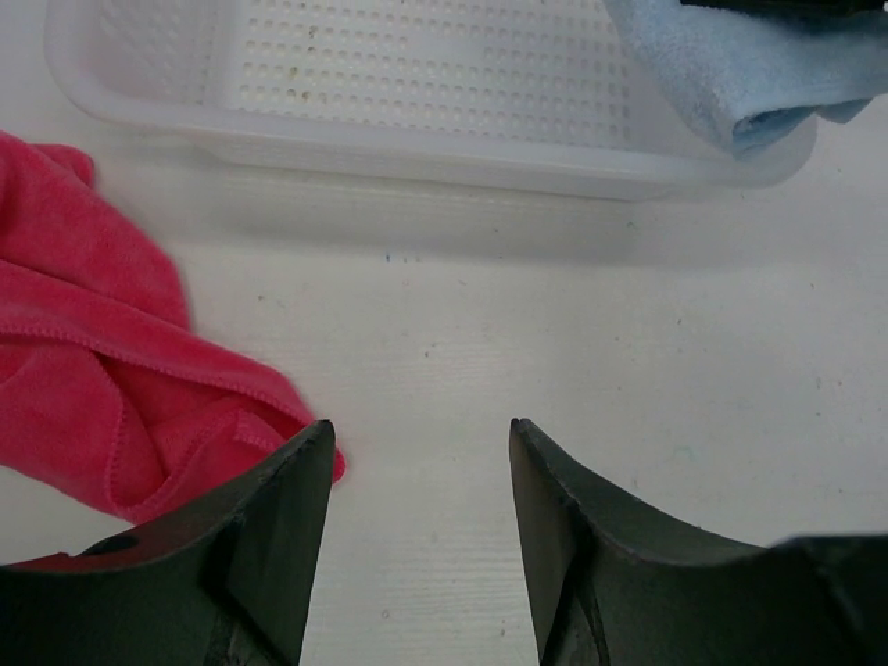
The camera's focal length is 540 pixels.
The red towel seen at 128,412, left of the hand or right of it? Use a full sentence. To bring the tool in line with the red towel seen at 128,412, nudge it left.
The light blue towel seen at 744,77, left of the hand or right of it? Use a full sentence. To bring the tool in line with the light blue towel seen at 744,77, nudge it right.
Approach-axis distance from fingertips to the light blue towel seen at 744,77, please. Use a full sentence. Projected onto the approach axis, the distance from the fingertips to the light blue towel seen at 744,77 comes to 125 millimetres.
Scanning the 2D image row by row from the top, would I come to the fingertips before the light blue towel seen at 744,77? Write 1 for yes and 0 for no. 0.
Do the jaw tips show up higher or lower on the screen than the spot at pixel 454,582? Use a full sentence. In the image, the jaw tips appear higher than the spot at pixel 454,582.
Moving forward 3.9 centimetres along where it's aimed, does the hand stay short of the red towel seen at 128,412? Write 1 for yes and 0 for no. 1
